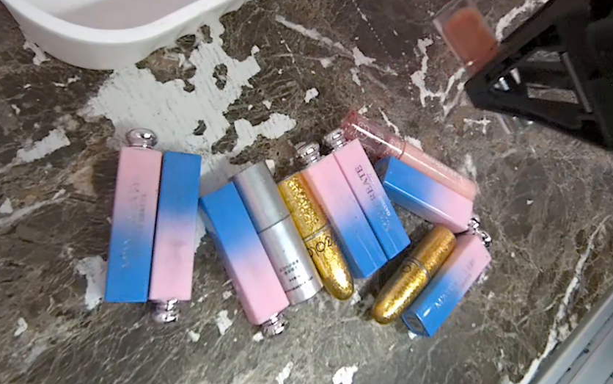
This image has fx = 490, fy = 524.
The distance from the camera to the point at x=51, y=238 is 24.5 centimeters.
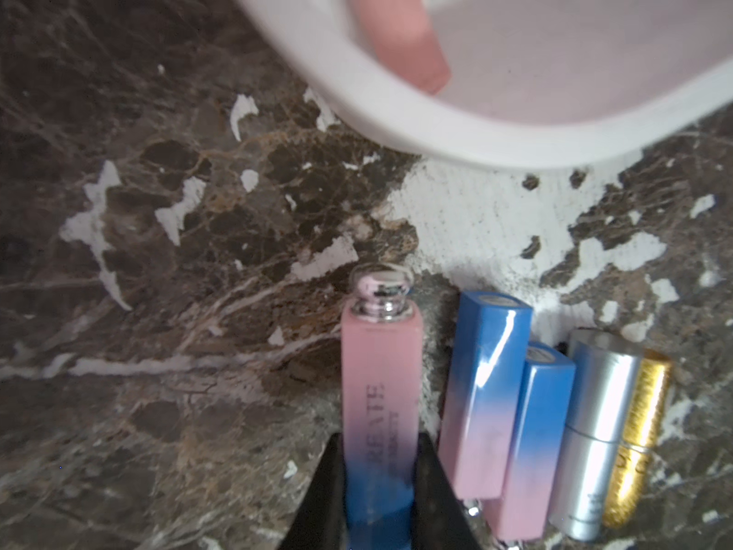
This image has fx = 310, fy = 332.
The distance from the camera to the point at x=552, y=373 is 10.4 centimeters.
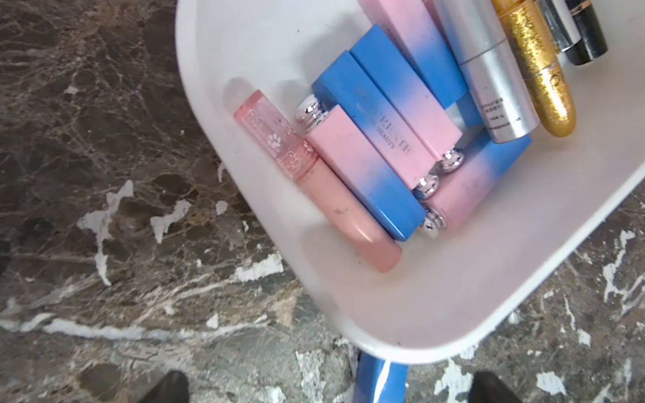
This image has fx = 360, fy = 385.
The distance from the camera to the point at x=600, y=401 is 25.3 centimeters.
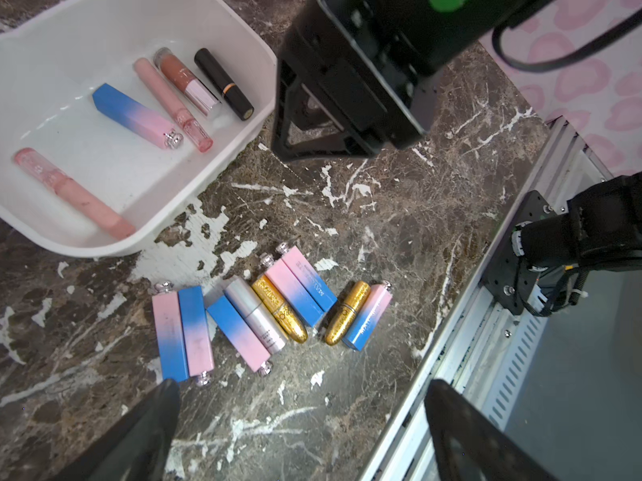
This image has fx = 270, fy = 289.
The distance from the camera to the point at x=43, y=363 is 19.7 centimeters.
